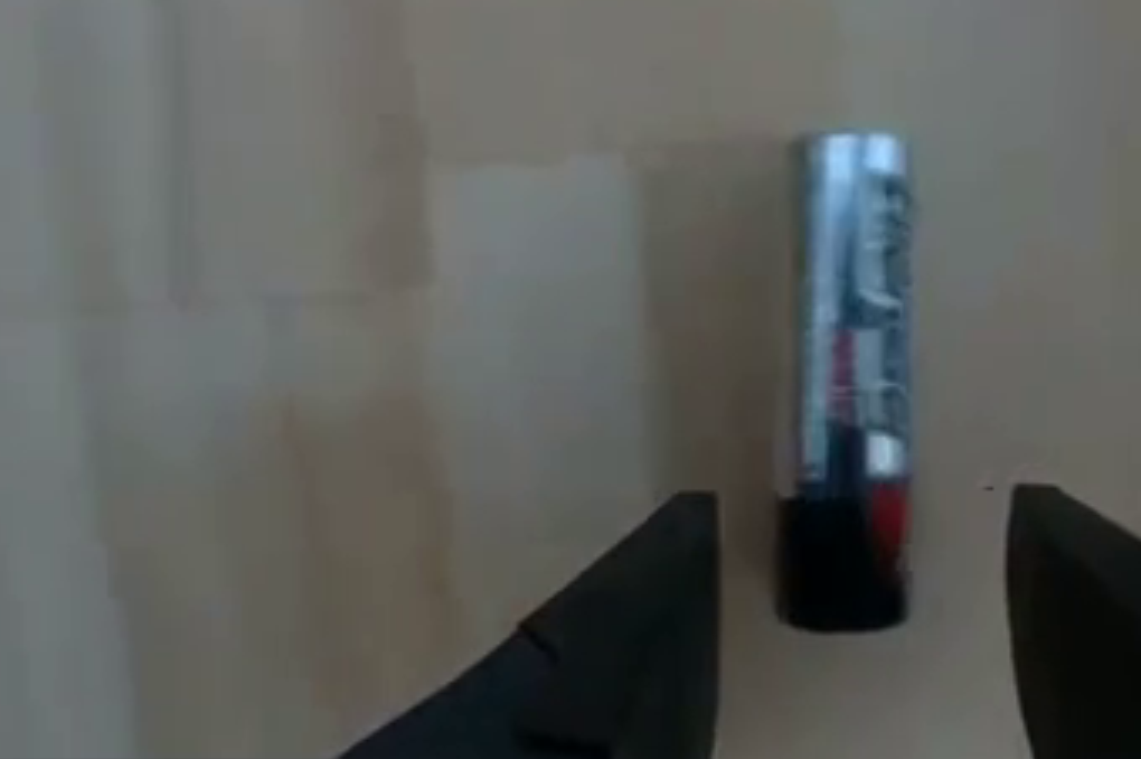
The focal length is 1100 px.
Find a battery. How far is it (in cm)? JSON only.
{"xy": [847, 498], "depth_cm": 10.9}
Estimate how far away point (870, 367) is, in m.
0.11
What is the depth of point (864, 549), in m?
0.11
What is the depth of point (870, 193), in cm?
10.9
